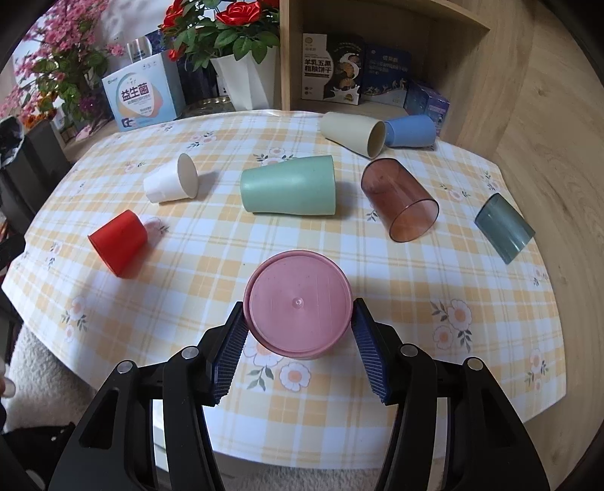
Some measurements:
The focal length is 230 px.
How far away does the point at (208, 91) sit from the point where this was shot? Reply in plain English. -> Estimated at 0.617 meters.
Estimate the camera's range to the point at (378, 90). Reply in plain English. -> It's roughly 0.590 meters from the lens.
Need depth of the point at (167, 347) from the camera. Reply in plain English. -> Roughly 0.190 meters from the viewpoint.
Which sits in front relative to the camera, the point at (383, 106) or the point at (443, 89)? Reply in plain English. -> The point at (443, 89).
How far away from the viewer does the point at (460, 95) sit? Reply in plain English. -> It's 0.365 meters away.
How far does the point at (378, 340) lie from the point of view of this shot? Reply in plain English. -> 0.081 meters from the camera.
